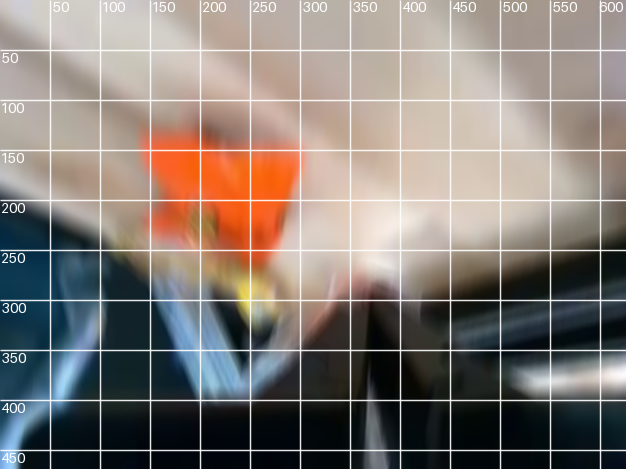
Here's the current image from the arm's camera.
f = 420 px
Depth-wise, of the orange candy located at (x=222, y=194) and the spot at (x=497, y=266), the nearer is the orange candy located at (x=222, y=194).
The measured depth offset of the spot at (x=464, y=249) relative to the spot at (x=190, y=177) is four centimetres.
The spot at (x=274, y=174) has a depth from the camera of fourteen centimetres.
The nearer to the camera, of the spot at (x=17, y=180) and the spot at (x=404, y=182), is the spot at (x=404, y=182).
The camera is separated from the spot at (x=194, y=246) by nineteen centimetres.
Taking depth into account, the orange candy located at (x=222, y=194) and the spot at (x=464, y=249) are ten centimetres apart.
